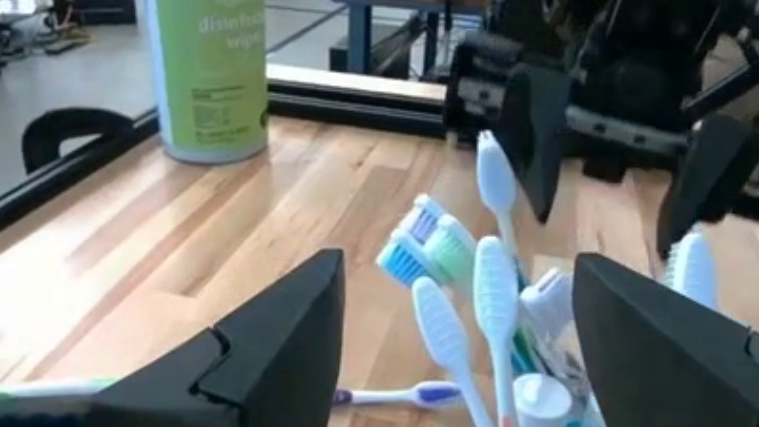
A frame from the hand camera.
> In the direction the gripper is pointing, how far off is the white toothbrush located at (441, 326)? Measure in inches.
3.0 in
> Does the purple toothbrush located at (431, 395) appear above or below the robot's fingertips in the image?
below
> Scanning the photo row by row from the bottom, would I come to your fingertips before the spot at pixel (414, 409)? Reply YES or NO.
NO
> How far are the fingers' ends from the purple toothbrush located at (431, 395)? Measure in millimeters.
266 mm
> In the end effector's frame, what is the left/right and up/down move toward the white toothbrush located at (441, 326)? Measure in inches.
0.1 in to the right and 2.3 in down
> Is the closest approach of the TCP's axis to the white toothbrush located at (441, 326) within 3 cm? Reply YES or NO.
NO
